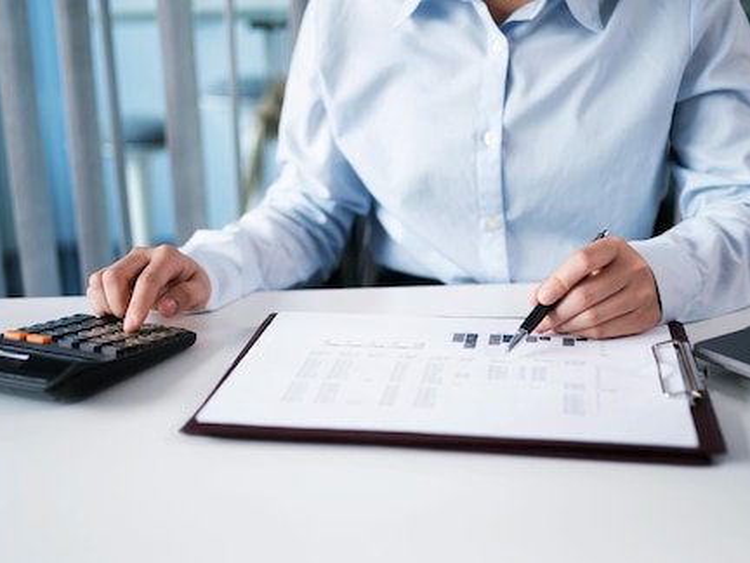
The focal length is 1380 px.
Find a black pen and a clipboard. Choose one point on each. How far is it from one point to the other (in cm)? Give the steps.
Black pen: at (539, 313), depth: about 92.6 cm
Clipboard: at (464, 390), depth: about 84.8 cm
Difference across the image: about 7.3 cm
Depth difference = 92.6 - 84.8 = 7.8 cm
Straight-line distance = sqrt(difference across the image^2 + depth difference^2) = sqrt(7.3^2 + 7.8^2) = 10.7 cm
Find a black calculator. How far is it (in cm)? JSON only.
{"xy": [59, 357], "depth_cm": 88.6}
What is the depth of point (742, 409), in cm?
84.9
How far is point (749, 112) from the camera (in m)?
1.19
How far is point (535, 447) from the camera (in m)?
0.79
